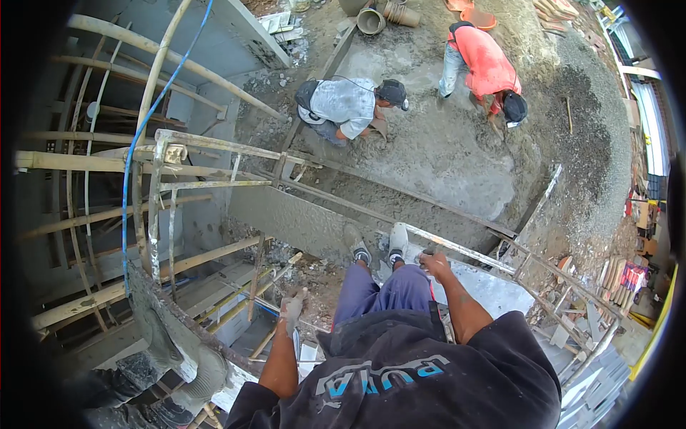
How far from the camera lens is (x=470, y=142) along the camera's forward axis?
1888mm

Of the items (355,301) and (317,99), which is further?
(317,99)

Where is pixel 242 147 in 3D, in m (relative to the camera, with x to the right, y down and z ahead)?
(-0.525, -0.301, 0.972)

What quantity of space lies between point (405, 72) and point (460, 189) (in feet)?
4.24

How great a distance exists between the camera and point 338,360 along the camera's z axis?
25.4 centimetres

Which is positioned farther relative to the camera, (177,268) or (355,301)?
(177,268)

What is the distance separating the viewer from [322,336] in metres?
0.55

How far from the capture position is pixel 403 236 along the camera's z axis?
1225 mm

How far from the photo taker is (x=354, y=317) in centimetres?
57.7

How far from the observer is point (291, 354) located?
42.4 cm

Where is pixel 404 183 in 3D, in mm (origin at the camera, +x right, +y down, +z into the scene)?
(508, -231, 1949)

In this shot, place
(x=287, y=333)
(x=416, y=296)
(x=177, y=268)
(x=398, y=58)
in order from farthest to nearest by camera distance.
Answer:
(x=398, y=58) → (x=177, y=268) → (x=416, y=296) → (x=287, y=333)

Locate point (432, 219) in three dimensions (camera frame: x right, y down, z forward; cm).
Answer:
(84.9, 10.9, 210.2)

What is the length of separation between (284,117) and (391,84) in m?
1.54

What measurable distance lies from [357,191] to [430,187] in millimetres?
737

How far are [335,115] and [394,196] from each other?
1.06 meters

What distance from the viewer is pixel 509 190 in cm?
182.6

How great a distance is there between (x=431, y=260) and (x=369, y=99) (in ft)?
3.61

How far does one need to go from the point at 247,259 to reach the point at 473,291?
264.6cm

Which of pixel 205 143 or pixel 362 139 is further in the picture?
pixel 362 139

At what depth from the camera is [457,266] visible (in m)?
1.21

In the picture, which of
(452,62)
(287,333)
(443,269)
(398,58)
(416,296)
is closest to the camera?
(287,333)

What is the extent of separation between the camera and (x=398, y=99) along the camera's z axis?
4.042ft
